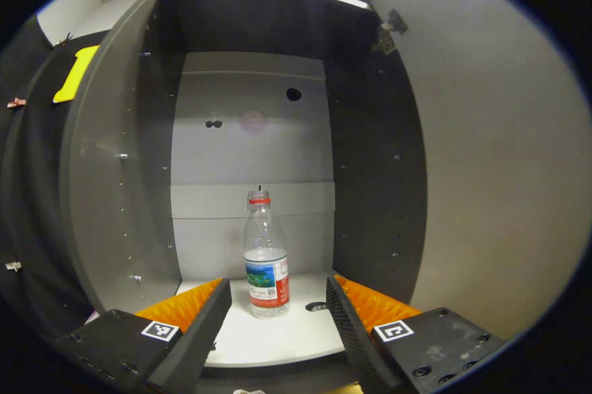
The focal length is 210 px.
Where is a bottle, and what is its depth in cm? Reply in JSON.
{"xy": [266, 265], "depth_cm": 26.6}
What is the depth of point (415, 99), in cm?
21.0
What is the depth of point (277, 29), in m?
0.336
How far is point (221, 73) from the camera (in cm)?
43.7
